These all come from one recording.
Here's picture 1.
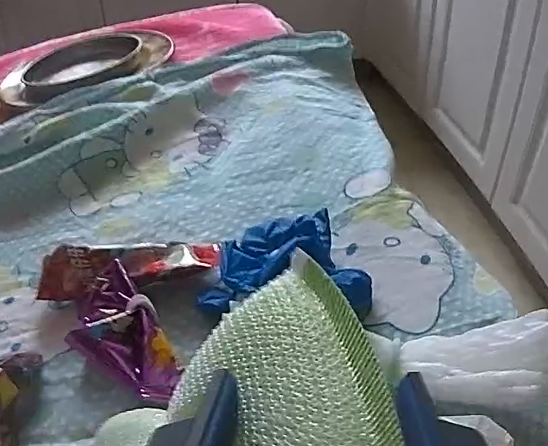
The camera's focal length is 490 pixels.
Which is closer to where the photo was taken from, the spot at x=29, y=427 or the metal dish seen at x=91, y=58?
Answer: The spot at x=29, y=427.
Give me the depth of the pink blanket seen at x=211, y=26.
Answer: 566 millimeters.
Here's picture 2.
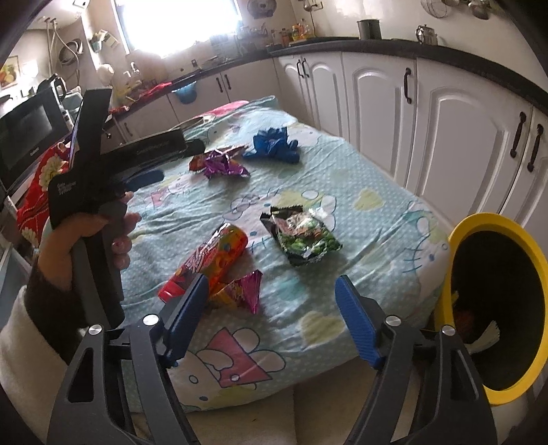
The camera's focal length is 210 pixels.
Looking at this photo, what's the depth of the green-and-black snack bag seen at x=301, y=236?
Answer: 176 millimeters.
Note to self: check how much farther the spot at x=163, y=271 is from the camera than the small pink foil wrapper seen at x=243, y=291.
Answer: 62 millimeters.
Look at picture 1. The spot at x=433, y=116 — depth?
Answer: 1220 millimeters.
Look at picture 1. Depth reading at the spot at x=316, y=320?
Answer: 127 millimeters.
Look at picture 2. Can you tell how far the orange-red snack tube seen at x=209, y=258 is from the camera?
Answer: 160 millimeters.
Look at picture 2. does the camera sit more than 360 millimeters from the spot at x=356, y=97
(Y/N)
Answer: Y.
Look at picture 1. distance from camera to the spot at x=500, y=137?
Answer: 924 millimeters.
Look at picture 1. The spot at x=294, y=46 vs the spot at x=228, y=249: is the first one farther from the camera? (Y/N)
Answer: Y.
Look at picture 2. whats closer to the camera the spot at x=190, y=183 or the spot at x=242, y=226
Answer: The spot at x=242, y=226.
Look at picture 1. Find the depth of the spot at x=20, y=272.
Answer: 271 millimeters.
